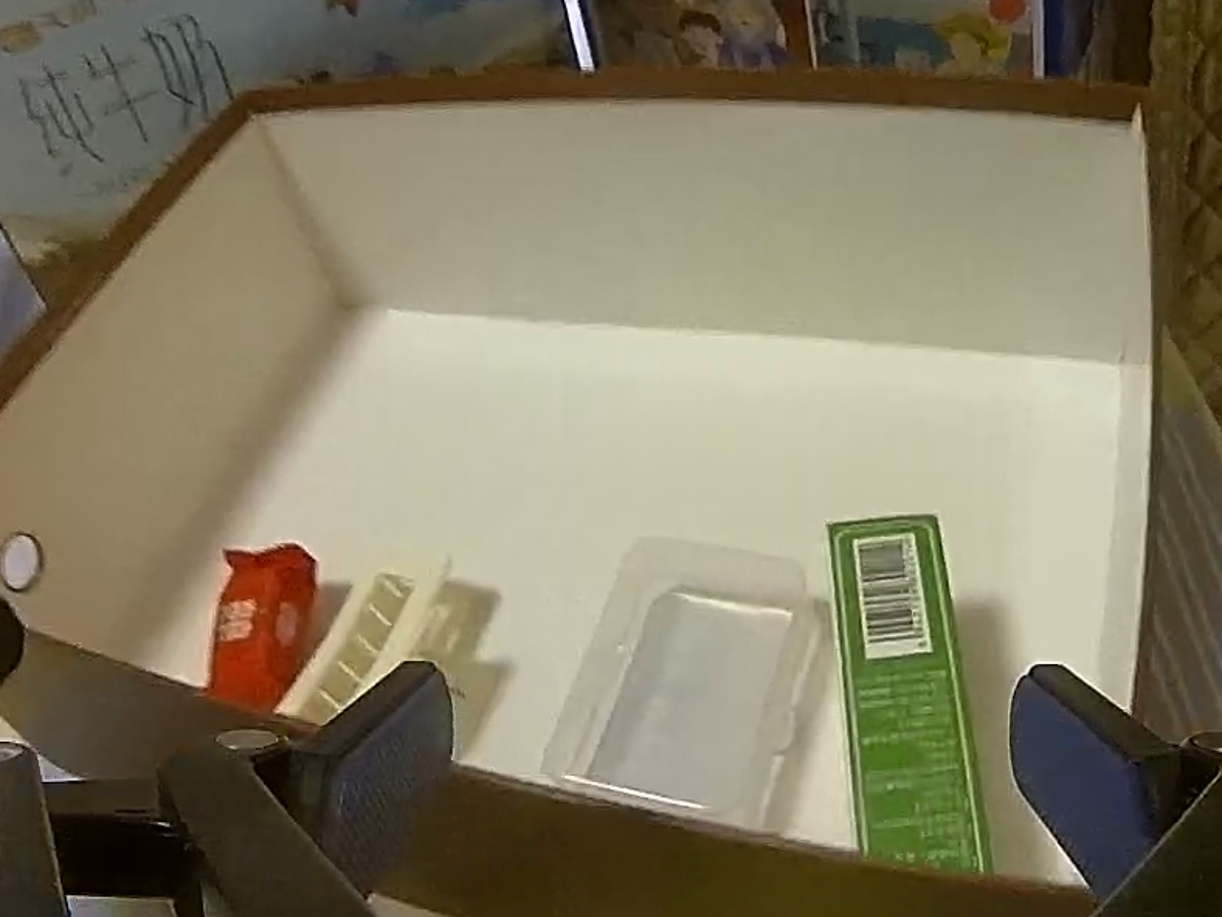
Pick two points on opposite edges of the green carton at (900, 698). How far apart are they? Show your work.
Real size ~ 2.9 cm
Endpoints: (843, 708), (963, 689)
Size in pixels = sqrt((963 - 843)**2 + (708 - 689)**2) = 121 px
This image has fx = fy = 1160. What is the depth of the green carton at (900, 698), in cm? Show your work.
Distance from the camera = focal length * real size / size in pixels = 1160 * 2.9 / 121 = 27.8 cm
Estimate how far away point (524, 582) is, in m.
0.387
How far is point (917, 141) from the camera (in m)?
0.367
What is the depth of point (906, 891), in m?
0.187
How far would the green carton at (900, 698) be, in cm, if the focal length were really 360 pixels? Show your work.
Distance from the camera = focal length * real size / size in pixels = 360 * 2.9 / 121 = 8.6 cm
